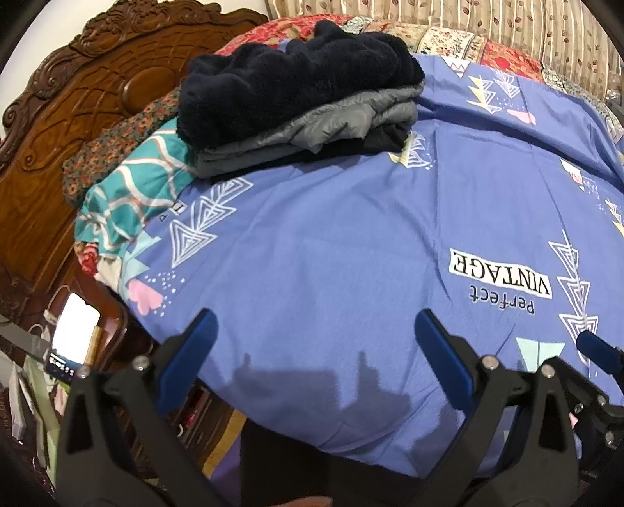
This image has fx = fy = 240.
What's the z-distance of the spot at pixel <295, 370> from the camera? No need to be exact. Answer: 21 cm or so.
How far off is the spot at pixel <483, 135> from whoever took this picture? No need to be exact. Answer: Maybe 40 cm.
Depth to the spot at pixel <473, 224>, please. No need to be exact. Answer: That's 27 cm.
What's the distance from my viewpoint to the spot at pixel <298, 216>? No need to be exact. Answer: Maybe 33 cm.
How far are the spot at pixel <483, 135> and the spot at pixel <295, 370> from each other? No need to be exact. Answer: ~57 cm
